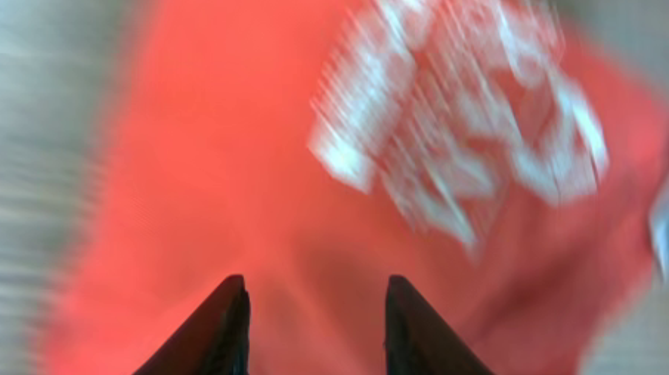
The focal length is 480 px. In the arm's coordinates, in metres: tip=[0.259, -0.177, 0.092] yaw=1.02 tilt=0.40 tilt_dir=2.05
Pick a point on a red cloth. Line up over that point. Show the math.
Red cloth: pixel (374, 127)
Spot straight below the gripper: (265, 183)
Error right in the picture ≈ 0.045 m
Error up in the picture ≈ 0.023 m
Picture right, in the arm's axes = (cos(yaw), sin(yaw)) = (cos(1.02), sin(1.02)) = (0.523, 0.852)
Picture up, in the arm's axes = (-sin(yaw), cos(yaw)) = (-0.852, 0.523)
Move = error right × picture right + error up × picture up = 0.045 × (0.523, 0.852) + 0.023 × (-0.852, 0.523) = (0.004, 0.050) m
Goal = tip + move = (0.259, -0.177) + (0.004, 0.050) = (0.263, -0.127) m
Length of the move = √(0.004² + 0.050²) = 0.050 m
Lined up to begin with (within 0.02 m)? 0.050 ≥ 0.02, so no
